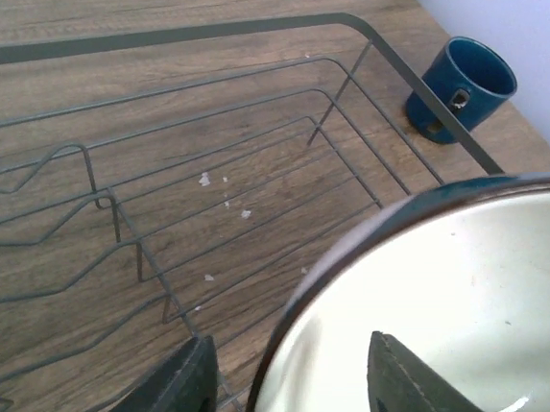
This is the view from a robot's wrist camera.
Will a move to the left bring the gripper farther from the mug at [459, 84]? Return a boolean.

True

In terms of horizontal position, does the gripper sit left of the bowl at [459, 295]? Return a boolean.

True

How does the mug at [459, 84] compare with the bowl at [459, 295] in distance from the camera? Answer farther or closer.

Farther

Which vertical image direction gets the gripper lined up with the mug at [459, 84]?

Up

